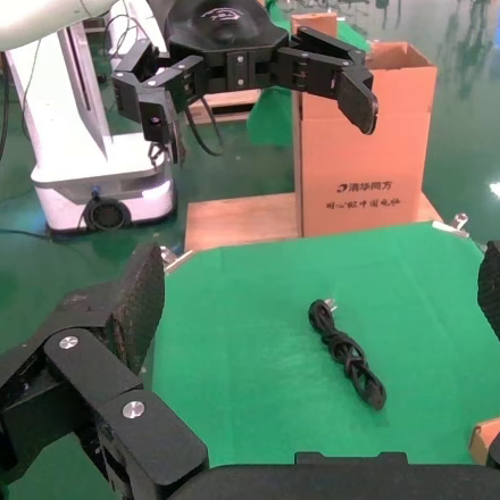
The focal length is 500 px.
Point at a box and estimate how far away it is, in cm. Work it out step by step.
Location: (358, 169)
Endpoints: (298, 141), (427, 136)
Span in pixels = sqrt((427 - 298)^2 + (141 - 136)^2) = 129 px
Real span: about 41.0 cm
Distance from the camera = focal length * real span / span in pixels = 500 * 41.0 / 129 = 158.9 cm
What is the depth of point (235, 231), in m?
2.223
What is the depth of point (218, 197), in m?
2.496
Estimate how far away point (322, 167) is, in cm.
158.1
